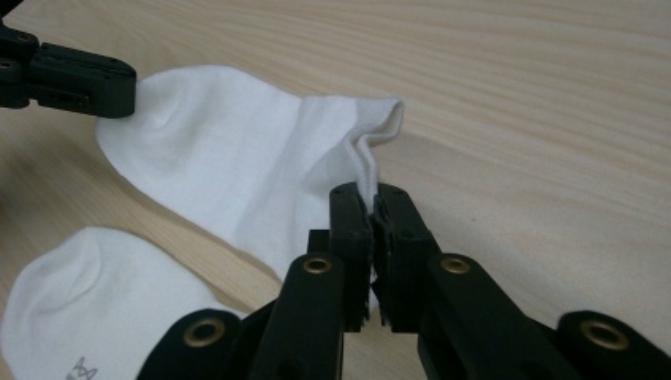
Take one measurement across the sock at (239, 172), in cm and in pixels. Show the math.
Real span ≈ 8.7 cm
Edge pixels: (227, 242), (257, 80)
Apparent span = sqrt((257 - 227)^2 + (242 - 80)^2) = 165 px
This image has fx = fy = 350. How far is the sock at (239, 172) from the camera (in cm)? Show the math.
Depth = focal length * real span / apparent span = 350 * 8.7 / 165 = 18.5 cm
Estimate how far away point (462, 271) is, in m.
0.069
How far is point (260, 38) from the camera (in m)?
0.233
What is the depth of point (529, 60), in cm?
17.5
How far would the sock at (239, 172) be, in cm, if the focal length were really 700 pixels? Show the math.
Depth = focal length * real span / apparent span = 700 * 8.7 / 165 = 36.9 cm
